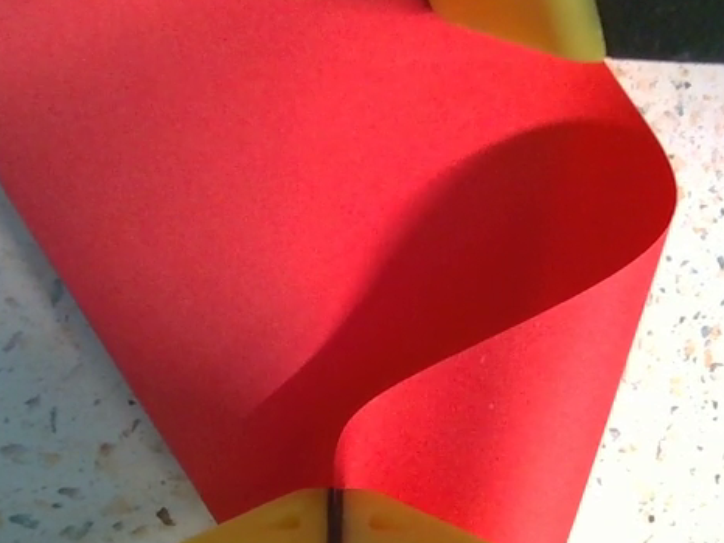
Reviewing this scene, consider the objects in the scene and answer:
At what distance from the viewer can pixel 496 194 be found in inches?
4.39

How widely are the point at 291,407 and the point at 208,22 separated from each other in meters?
0.060

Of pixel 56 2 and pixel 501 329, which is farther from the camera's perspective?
pixel 501 329

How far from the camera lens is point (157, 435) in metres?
0.091

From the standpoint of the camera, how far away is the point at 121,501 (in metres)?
0.089

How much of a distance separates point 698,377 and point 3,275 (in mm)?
142

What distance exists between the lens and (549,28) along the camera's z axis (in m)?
0.076

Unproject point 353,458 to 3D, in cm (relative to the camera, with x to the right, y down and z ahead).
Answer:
(-0.1, 3.2, 10.1)

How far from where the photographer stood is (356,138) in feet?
0.326

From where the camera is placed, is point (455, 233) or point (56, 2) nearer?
point (56, 2)

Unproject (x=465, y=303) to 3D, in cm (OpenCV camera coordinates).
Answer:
(1.9, 0.6, 11.1)

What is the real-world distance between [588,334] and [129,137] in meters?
0.086

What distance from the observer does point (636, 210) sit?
0.118m

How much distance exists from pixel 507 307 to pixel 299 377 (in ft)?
0.137

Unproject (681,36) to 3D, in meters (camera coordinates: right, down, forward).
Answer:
(0.034, -0.025, 0.067)

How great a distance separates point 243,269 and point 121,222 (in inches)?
0.74

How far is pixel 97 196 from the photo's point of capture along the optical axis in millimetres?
82

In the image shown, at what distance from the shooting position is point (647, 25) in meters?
0.069

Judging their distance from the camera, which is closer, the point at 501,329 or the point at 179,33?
the point at 179,33

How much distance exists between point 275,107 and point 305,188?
0.043 ft

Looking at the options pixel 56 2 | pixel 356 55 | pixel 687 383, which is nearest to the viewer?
pixel 56 2

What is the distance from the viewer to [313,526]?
0.075 m

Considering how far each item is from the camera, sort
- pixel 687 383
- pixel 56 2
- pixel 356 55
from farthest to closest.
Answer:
pixel 687 383
pixel 356 55
pixel 56 2
